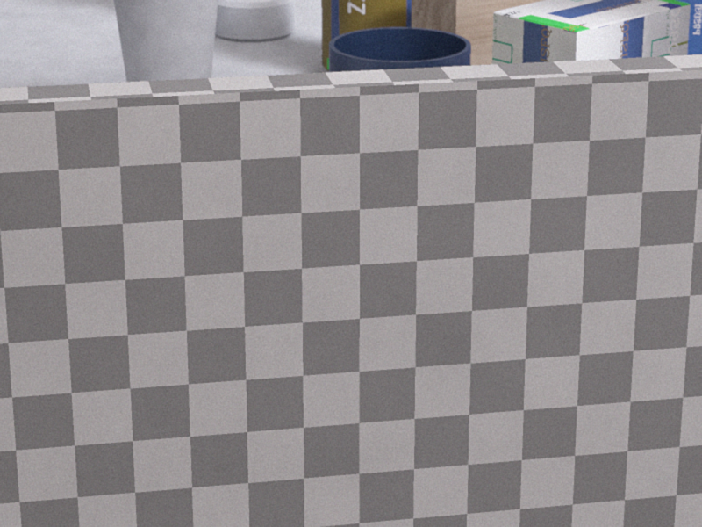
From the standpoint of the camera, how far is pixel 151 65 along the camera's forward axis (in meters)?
1.344

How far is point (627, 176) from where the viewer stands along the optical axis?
658 mm

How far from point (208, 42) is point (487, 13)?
21.1 cm

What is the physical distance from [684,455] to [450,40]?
0.586 m

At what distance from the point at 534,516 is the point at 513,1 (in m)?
0.770

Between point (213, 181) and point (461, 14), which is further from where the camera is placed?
point (461, 14)

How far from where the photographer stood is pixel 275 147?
63.2 cm

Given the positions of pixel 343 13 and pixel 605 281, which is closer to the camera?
pixel 605 281

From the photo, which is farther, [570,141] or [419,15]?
[419,15]

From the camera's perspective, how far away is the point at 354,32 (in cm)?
124.7

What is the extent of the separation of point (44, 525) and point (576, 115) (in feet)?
0.773

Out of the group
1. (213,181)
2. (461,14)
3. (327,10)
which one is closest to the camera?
(213,181)

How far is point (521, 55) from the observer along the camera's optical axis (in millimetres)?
1033

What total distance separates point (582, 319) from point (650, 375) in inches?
1.43

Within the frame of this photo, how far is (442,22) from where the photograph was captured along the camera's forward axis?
4.604ft

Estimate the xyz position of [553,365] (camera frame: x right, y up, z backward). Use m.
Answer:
(0.073, -0.037, -0.679)

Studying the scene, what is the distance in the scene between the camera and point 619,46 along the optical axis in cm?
102.6

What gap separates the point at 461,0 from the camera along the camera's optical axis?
4.543 feet

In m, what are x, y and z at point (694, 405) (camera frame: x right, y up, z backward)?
(0.127, -0.052, -0.696)

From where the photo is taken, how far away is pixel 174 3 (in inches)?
52.10

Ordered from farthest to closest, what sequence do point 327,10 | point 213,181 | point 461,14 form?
point 327,10 > point 461,14 > point 213,181

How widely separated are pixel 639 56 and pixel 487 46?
37.8 cm

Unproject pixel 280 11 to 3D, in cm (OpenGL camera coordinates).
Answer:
(-6.0, 21.5, -160.8)
